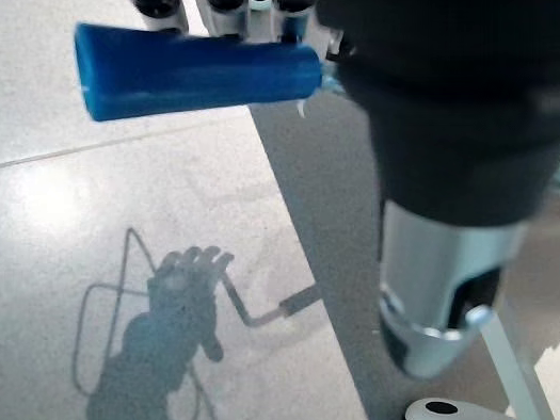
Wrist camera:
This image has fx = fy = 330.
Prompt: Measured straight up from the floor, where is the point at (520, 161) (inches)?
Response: Its height is 16.4 inches.

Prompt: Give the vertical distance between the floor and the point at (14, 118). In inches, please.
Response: Its height is 0.0 inches.

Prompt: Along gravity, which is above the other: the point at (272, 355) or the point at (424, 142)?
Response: The point at (424, 142) is higher.

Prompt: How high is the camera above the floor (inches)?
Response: The camera is at 17.7 inches.

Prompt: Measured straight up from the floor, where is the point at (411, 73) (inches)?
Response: It's 16.3 inches up.

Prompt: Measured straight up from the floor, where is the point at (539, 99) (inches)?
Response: Its height is 16.7 inches.

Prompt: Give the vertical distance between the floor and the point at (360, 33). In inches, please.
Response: It's 16.2 inches up.

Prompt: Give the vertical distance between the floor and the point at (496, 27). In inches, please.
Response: It's 16.8 inches up.

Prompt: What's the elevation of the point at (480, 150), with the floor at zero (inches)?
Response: Its height is 16.3 inches.

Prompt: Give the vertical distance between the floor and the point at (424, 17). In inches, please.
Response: Its height is 16.6 inches.

